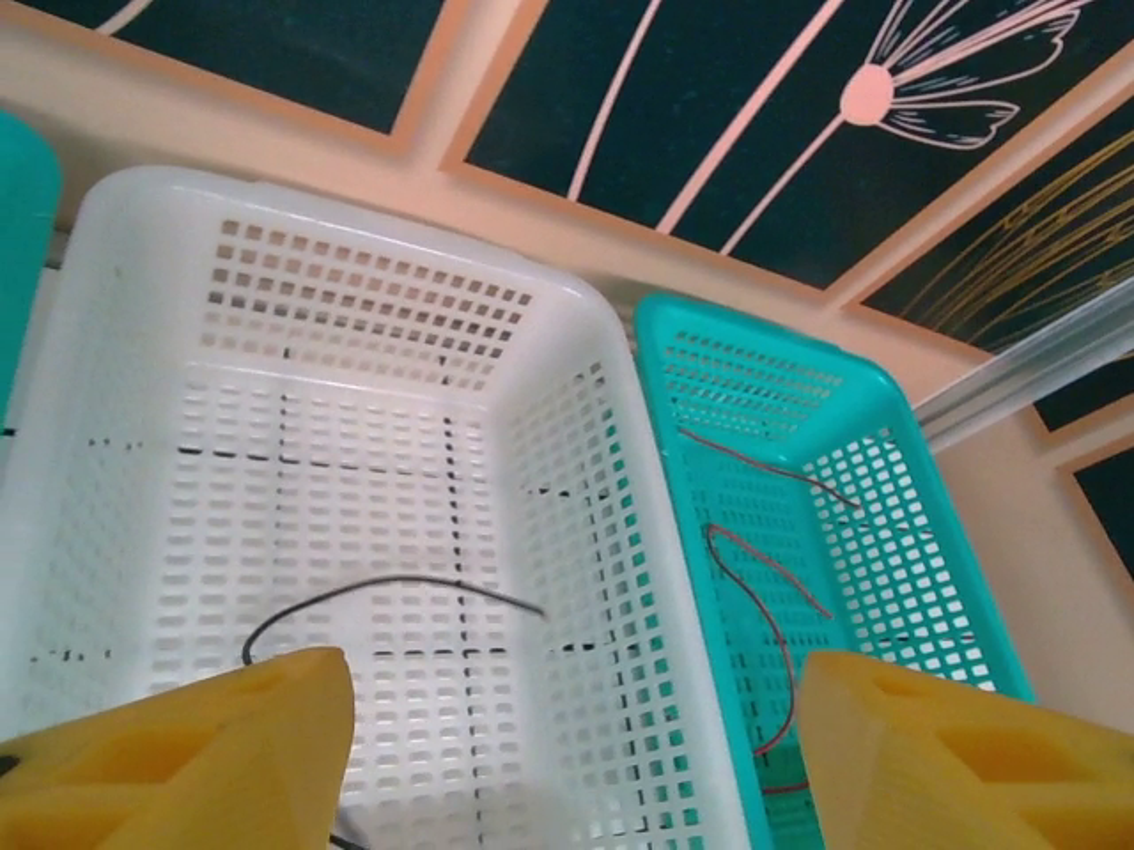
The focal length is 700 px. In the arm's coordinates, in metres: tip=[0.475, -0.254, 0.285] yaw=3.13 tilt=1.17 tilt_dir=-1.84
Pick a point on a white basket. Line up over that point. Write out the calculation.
White basket: at (355, 266)
Where the gripper would land: below the image
Offset right in the image ≈ -0.020 m
Offset up in the image ≈ 0.252 m
Image right, in the arm's axes = (cos(yaw), sin(yaw)) = (cos(3.13), sin(3.13)) = (-1.000, 0.012)
Image up, in the arm's axes = (-sin(yaw), cos(yaw)) = (-0.012, -1.000)
Move = offset right × image right + offset up × image up = -0.020 × (-1.000, 0.012) + 0.252 × (-0.012, -1.000) = (0.017, -0.252) m
Target = tip + move = (0.475, -0.254) + (0.017, -0.252) = (0.492, -0.506) m
Length of the move = √(0.017² + (-0.252)²) = 0.253 m
Lined up already (within 0.02 m)? 0.253 ≥ 0.02, so no
